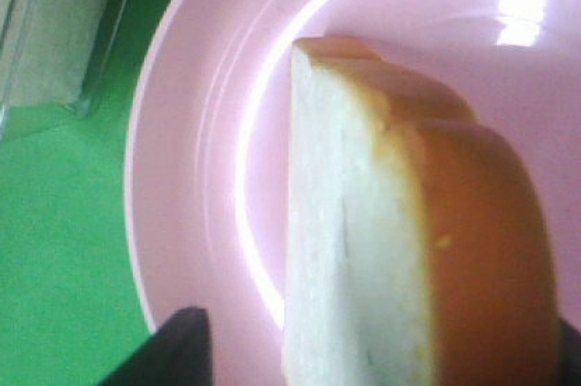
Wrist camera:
**Question:** I need to line up with the bread slice at column 472, row 347. How far sideways?
**Answer:** Right: 0.014 metres

**Question:** I want to know how far the bread slice at column 472, row 347 is from the camera.
**Answer:** Around 0.082 metres

